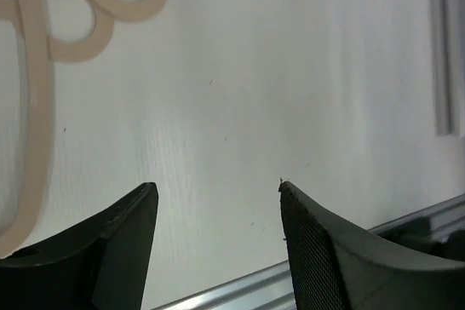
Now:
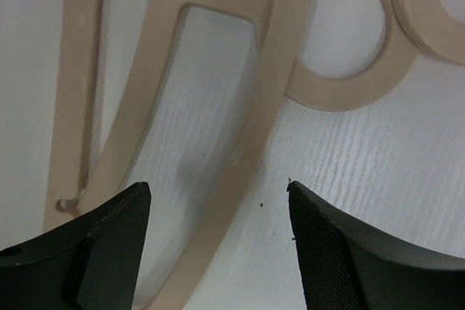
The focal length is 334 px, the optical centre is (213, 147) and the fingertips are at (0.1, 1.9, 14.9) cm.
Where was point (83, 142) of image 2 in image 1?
out of view
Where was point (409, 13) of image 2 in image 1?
out of view
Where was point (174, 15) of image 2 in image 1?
out of view
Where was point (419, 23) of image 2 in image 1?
[106, 3]
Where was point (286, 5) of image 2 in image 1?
[28, 6]
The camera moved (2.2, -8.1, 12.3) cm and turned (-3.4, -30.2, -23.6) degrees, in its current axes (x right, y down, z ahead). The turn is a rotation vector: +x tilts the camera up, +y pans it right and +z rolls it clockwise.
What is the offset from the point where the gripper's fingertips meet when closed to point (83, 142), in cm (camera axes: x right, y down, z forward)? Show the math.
Match in image 1: out of view, so can't triangulate
Depth by eye ≈ 16.9 cm
Right of the camera = (x − centre x) × depth ÷ focal length = (83 − 213) × 16.9 ÷ 334 = -6.6 cm
Down from the camera = (y − centre y) × depth ÷ focal length = (142 − 147) × 16.9 ÷ 334 = -0.3 cm
Offset = (right, down, depth) − fingertips = (-6.6, -0.3, 16.9) − (0.1, 1.9, 14.9) = (-6.7, -2.2, 2.0) cm
Between the fingers? no
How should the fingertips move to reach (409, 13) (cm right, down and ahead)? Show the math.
Match in image 1: out of view, so can't triangulate
Depth by eye ≈ 15.0 cm
Right of the camera = (x − centre x) × depth ÷ focal length = (409 − 213) × 15.0 ÷ 334 = 8.8 cm
Down from the camera = (y − centre y) × depth ÷ focal length = (13 − 147) × 15.0 ÷ 334 = -6.0 cm
Offset = (right, down, depth) − fingertips = (8.8, -6.0, 15.0) − (0.1, 1.9, 14.9) = (8.7, -7.9, 0.1) cm
Between the fingers? no
